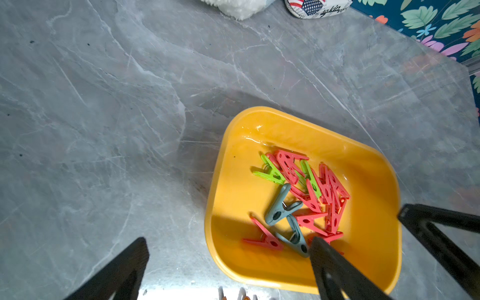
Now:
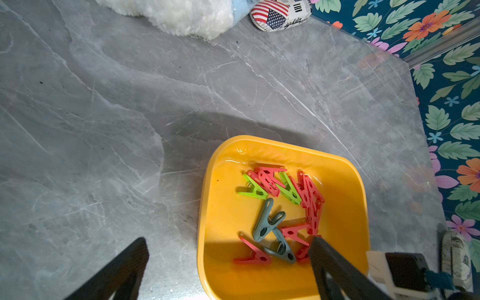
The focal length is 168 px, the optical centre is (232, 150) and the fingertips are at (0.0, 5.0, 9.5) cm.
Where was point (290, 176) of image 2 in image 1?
[312, 168]
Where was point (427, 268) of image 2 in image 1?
out of view
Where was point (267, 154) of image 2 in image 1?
[288, 137]
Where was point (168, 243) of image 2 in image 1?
[179, 207]
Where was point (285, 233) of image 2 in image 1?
[300, 221]
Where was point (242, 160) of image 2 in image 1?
[261, 140]
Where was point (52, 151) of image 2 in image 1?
[90, 104]
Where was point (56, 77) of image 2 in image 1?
[101, 41]
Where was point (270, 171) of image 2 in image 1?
[290, 156]
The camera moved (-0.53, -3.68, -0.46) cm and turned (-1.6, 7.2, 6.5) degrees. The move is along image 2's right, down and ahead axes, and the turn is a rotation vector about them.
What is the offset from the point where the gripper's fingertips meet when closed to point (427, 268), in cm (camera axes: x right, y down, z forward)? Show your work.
Match in image 1: out of view, so can't triangulate
Depth ≈ 17.8 cm
Right of the camera ≈ 20.8 cm
Down from the camera ≈ 11.7 cm
Offset = (right, down, depth) - fingertips = (20.8, 11.7, 17.8) - (0.0, 5.0, 9.5) = (20.8, 6.7, 8.3) cm
Between the fingers? no
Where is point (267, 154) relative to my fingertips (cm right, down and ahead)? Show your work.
Match in image 1: (288, 137)
Lens distortion: small
With the camera's turn undone = (288, 137) rotated by (1.6, -7.2, -6.5) degrees = (264, 128)
Shift in y = 128 - 154 = -26 px
Pixels from centre = 128 - 150 = -22 px
Depth = (focal length * move down - pixels from centre * move ahead) / shift = (168 * (-3.68) - (-22) * (-0.46)) / (-26) = (-618.24 - 10.12) / (-26) = -628.36 / (-26) = 24.2 cm
Right of the camera = (x - centre x) * depth / focal length = (267 - 232) * 24.2 / 168 = 5.0 cm
Down from the camera = (y - centre y) * depth / focal length = (154 - 150) * 24.2 / 168 = 0.6 cm
Offset = (right, down, depth) - fingertips = (5.0, 0.6, 24.2) - (0.0, 5.0, 9.5) = (5.0, -4.4, 14.7) cm
Between the fingers? no
